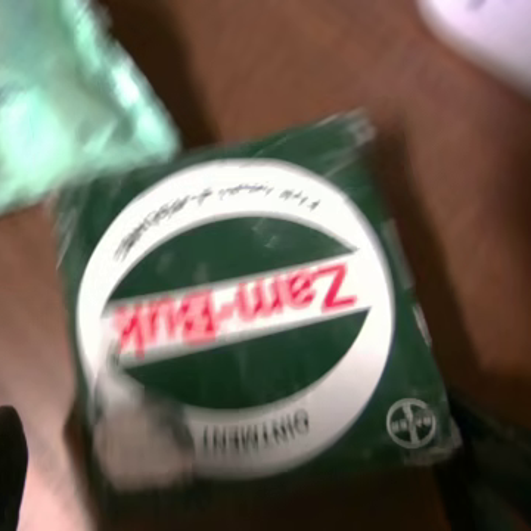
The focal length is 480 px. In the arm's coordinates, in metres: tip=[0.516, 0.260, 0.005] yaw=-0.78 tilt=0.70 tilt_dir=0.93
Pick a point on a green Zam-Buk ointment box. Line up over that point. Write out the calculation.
Green Zam-Buk ointment box: at (251, 295)
Spot straight below the gripper: (209, 439)
Gap right in the image ≈ 0.009 m
Gap up in the image ≈ 0.026 m
Image right, in the arm's axes = (cos(yaw), sin(yaw)) = (cos(-0.78), sin(-0.78)) = (0.711, -0.703)
Image up, in the arm's axes = (-sin(yaw), cos(yaw)) = (0.703, 0.711)
Move = gap right * image right + gap up * image up = 0.009 * (0.711, -0.703) + 0.026 * (0.703, 0.711) = (0.025, 0.012) m
Target = tip + move = (0.516, 0.260) + (0.025, 0.012) = (0.541, 0.272) m
Length of the move = sqrt(0.025^2 + 0.012^2) = 0.028 m
Already lined up (within 0.02 m)? 0.028 >= 0.02, so no
